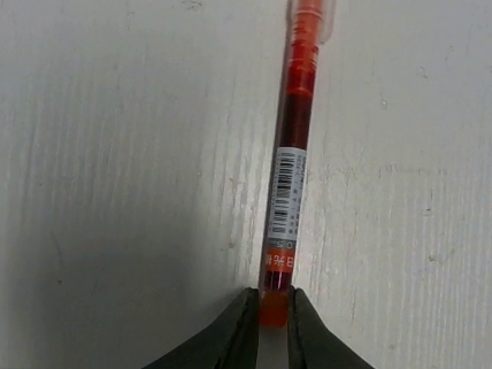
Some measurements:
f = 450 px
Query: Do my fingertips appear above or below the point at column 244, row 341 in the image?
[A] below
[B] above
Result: B
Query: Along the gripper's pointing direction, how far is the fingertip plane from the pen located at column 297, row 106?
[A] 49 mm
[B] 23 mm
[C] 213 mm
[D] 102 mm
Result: A
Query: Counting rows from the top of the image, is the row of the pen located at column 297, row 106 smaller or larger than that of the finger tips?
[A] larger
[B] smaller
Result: B
